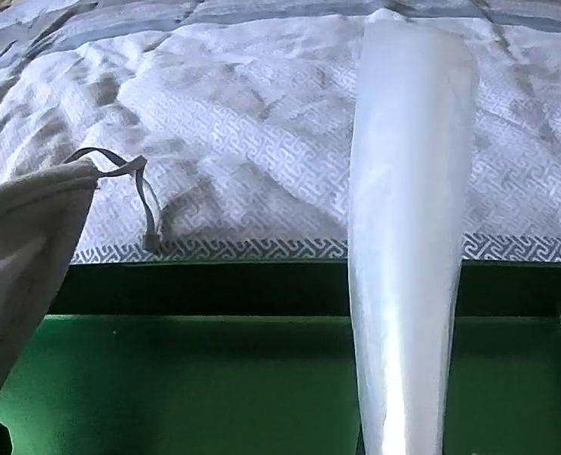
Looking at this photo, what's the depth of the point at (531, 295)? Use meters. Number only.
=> 0.156
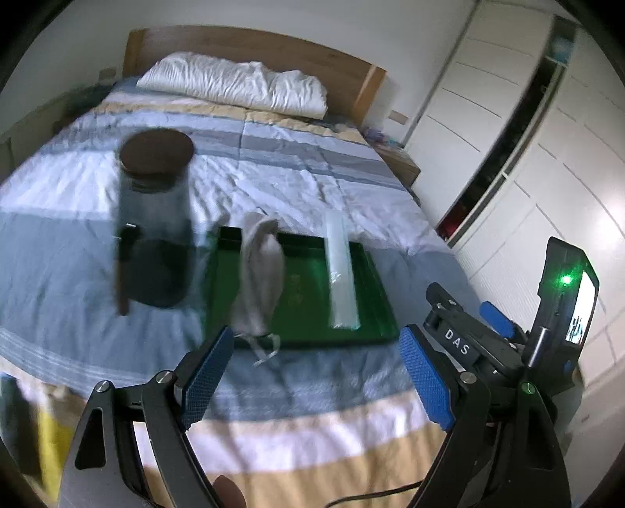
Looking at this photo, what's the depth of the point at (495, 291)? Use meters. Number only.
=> 1.186
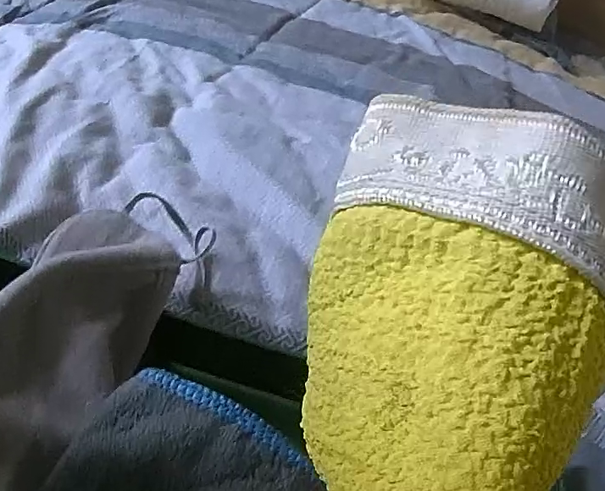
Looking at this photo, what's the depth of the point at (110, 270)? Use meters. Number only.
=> 0.201
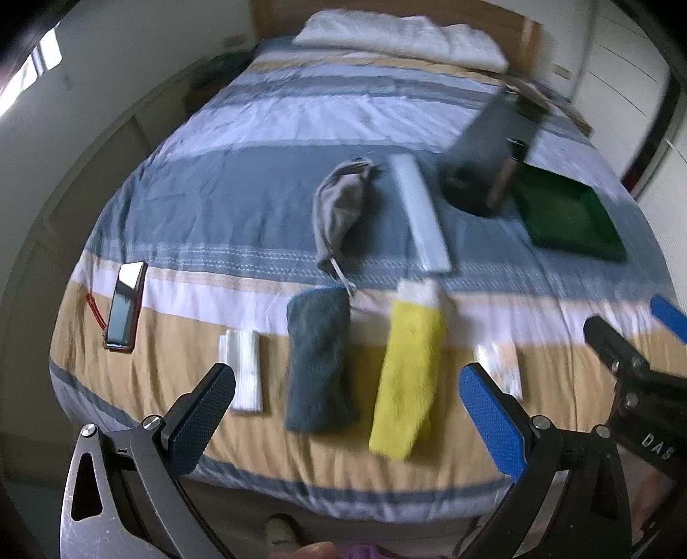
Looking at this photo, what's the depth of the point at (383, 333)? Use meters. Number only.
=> 0.326
